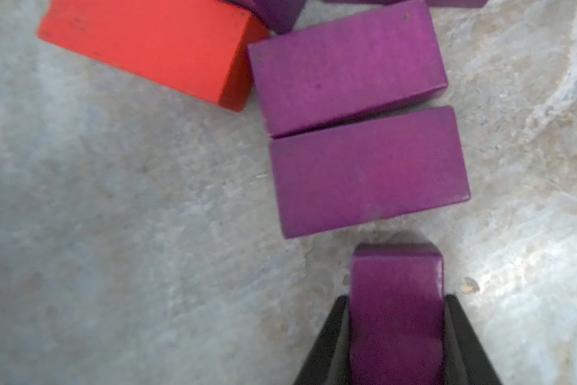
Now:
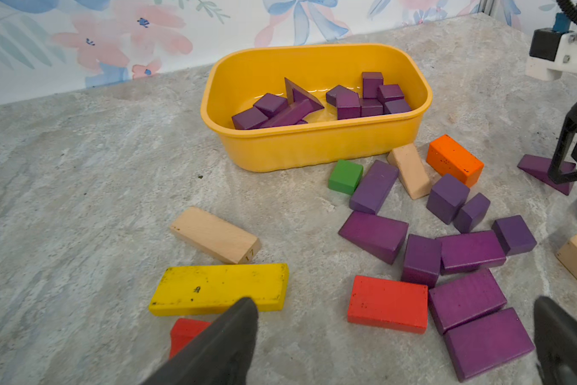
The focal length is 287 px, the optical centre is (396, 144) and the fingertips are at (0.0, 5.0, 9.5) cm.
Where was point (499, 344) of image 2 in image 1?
[385, 181]
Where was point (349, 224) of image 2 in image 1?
out of view
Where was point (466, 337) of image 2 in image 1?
[312, 159]
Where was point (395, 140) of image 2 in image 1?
out of view
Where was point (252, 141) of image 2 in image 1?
out of view
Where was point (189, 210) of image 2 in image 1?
out of view
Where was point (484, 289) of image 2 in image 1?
[395, 53]
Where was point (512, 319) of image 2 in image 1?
[441, 132]
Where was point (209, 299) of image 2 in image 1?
out of view
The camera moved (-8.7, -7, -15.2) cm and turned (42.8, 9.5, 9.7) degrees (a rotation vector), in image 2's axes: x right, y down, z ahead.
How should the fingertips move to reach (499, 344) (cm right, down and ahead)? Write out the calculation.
In image 1: (385, 181)
Lens distortion: small
Without the rotation = (385, 181) rotated by (-42.8, -9.5, -9.7) degrees = (351, 501)
Parallax in y = 501 - 344 = 157 px
Pixels from centre = 501 - 144 = 357 px
Depth = (focal length * move down - pixels from centre * move ahead) / parallax = (287 * (-7) - 357 * (-15.2)) / 157 = (-2009 - (-5426.4)) / 157 = 3417.4 / 157 = 21.8 cm
Right of the camera ≈ 7.8 cm
Down from the camera ≈ 14.3 cm
From the fingertips = (right, down, depth) - fingertips = (7.8, 14.3, 21.8) - (0.0, 5.0, 9.5) = (7.8, 9.3, 12.3) cm
Is that point where the fingertips would close? no
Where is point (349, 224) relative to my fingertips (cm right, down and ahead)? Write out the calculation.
In image 1: out of view, so can't triangulate
Estimated depth ≈ 27.2 cm
Right of the camera ≈ -4.4 cm
Down from the camera ≈ 7.1 cm
From the fingertips = (right, down, depth) - fingertips = (-4.4, 7.1, 27.2) - (0.0, 5.0, 9.5) = (-4.4, 2.1, 17.7) cm
Is that point where the fingertips would close? no
